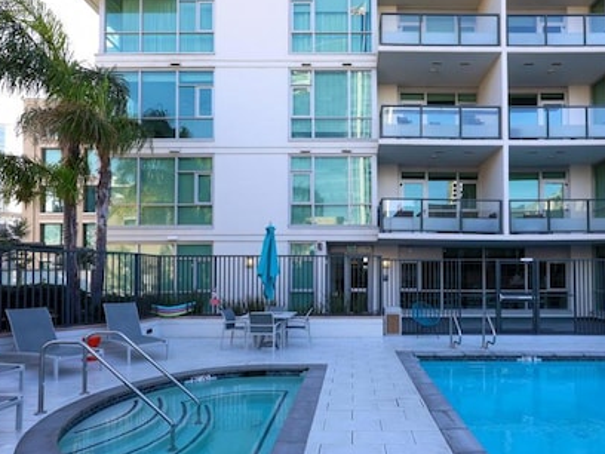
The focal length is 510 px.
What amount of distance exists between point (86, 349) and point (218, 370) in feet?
9.33

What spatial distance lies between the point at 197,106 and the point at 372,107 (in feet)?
18.8

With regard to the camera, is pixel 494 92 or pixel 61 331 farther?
pixel 494 92

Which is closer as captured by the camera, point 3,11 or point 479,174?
point 3,11

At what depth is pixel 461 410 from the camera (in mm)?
6855

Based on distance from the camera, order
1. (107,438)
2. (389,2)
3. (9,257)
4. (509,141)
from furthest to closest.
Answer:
(389,2) → (509,141) → (9,257) → (107,438)

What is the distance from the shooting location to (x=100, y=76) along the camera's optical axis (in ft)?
41.3

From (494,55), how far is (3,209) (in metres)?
15.7

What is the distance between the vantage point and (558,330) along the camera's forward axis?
13079 millimetres

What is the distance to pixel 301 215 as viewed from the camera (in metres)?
16.8

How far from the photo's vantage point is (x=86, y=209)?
750 inches

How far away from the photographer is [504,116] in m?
15.5

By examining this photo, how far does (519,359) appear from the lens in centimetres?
985

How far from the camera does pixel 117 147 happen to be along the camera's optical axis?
41.5ft

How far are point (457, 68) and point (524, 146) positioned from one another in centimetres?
358

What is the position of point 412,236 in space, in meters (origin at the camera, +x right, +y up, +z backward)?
(3.37, -0.29, -15.32)

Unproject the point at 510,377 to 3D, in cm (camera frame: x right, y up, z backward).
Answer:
(375, -271, -874)

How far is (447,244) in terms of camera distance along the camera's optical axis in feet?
54.3

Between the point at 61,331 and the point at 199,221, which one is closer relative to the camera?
the point at 61,331

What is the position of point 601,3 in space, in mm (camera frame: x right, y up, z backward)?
(10266, 7662, -17134)

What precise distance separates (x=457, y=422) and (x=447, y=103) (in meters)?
15.4

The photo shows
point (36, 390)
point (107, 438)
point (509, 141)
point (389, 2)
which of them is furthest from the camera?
point (389, 2)

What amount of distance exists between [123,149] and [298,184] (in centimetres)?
578
